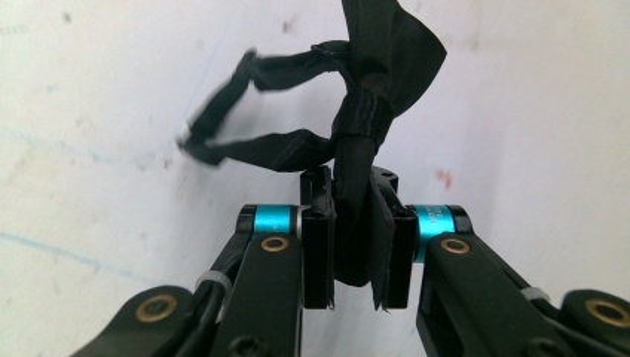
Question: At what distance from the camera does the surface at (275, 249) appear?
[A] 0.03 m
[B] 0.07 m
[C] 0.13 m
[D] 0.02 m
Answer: B

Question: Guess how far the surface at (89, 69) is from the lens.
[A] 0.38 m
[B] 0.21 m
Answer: B

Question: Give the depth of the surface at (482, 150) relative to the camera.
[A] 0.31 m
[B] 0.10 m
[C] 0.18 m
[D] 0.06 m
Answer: C

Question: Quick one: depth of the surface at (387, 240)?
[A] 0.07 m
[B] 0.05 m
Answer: A

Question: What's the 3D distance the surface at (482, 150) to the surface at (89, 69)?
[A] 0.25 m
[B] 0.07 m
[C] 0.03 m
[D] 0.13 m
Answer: A

